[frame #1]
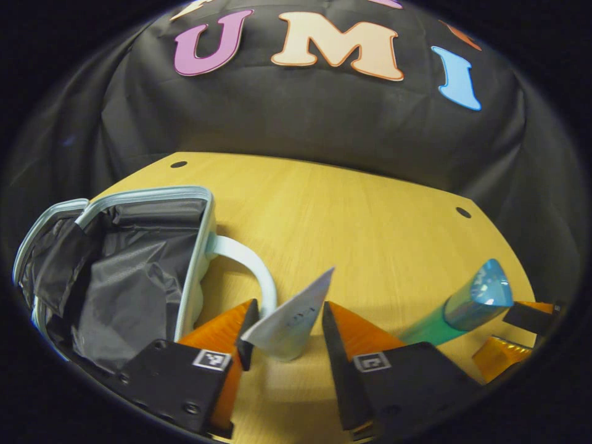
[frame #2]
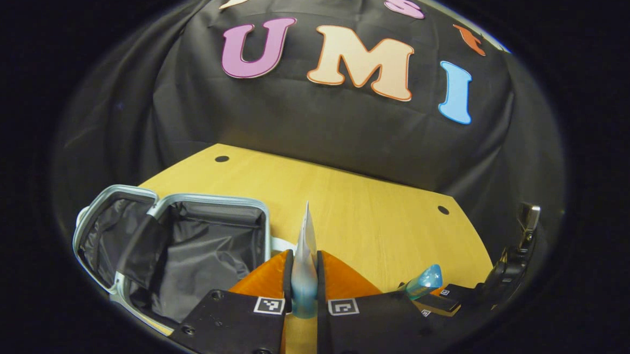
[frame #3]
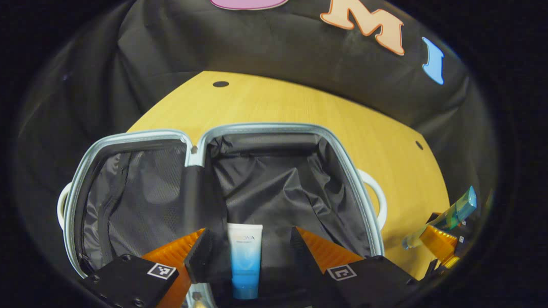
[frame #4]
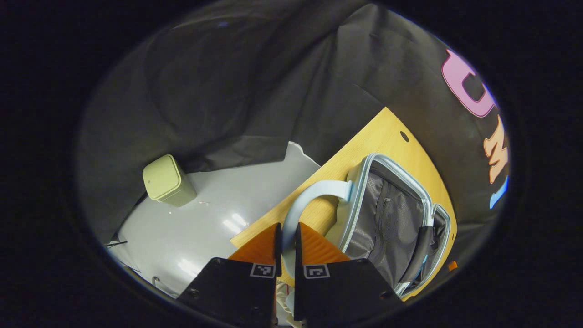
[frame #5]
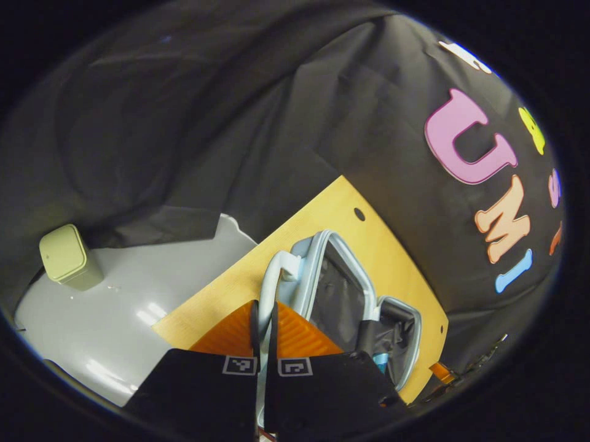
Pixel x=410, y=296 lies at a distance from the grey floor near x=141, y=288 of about 107.6 centimeters.
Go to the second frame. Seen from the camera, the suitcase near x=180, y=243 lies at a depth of 22.7 centimeters.
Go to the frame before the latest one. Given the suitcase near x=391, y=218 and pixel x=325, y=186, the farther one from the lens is the suitcase near x=391, y=218.
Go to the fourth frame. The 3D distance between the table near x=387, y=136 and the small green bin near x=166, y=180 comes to 86.9 centimeters.
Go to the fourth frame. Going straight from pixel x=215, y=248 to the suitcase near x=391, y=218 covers 80.8 centimeters.
